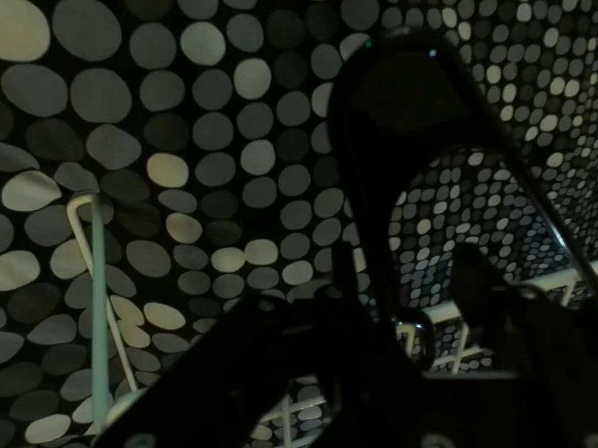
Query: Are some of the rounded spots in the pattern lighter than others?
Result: Yes, some of the spots are pale while others are darker grey.
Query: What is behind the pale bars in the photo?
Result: A dark surface patterned with rounded spots is behind the pale bars.
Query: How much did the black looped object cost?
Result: The photo can't tell us what the black looped object cost.
Query: quick check: the point at pixel (x=99, y=311) or the spot at pixel (x=322, y=58) closer to cam?
Result: point at pixel (x=99, y=311)
